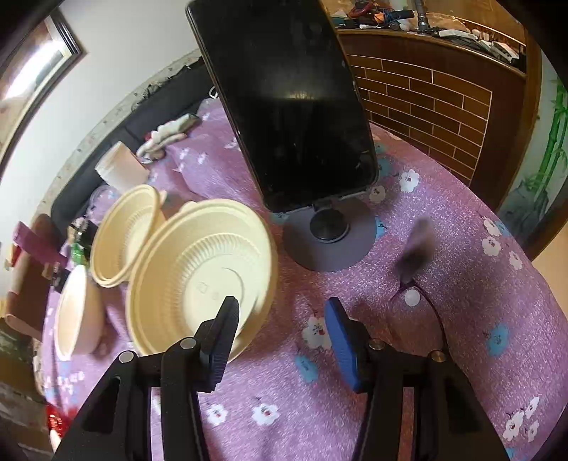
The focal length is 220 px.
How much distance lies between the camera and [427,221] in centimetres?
14.4

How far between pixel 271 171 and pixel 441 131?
0.776m

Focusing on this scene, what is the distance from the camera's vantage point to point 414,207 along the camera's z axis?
0.504 feet

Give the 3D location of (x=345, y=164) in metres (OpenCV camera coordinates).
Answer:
(0.038, -0.047, 0.118)

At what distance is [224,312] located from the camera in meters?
0.100

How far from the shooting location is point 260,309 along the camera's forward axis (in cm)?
12.5

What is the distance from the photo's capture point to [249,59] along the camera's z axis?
84 millimetres

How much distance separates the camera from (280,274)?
0.587ft

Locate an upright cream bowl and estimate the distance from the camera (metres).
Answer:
(199, 283), 0.189 metres

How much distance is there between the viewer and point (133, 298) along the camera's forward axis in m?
0.163

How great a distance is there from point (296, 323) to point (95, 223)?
1.492ft

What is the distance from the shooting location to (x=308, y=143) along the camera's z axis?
0.111 meters

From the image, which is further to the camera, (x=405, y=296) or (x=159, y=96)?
(x=159, y=96)

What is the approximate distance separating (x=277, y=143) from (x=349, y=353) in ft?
0.358

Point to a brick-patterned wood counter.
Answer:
(443,103)

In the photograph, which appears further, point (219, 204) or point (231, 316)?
point (219, 204)

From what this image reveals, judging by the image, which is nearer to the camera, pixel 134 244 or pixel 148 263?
pixel 148 263

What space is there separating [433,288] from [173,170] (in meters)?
0.410

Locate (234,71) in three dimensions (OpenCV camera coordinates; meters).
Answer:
(-0.024, -0.093, 0.088)
